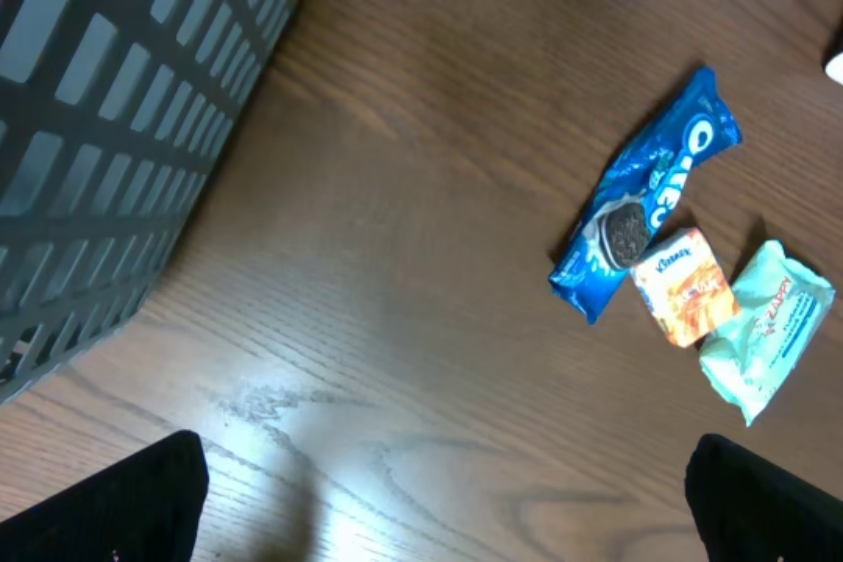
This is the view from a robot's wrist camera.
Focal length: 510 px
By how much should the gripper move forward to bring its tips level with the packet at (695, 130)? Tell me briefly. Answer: Looks like 28.2 cm.
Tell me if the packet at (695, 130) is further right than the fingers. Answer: yep
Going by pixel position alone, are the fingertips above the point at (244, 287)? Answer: Nope.
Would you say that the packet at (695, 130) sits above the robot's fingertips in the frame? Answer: Yep.
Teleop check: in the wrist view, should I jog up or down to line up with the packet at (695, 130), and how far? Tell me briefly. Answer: Approximately 1.4 cm up.
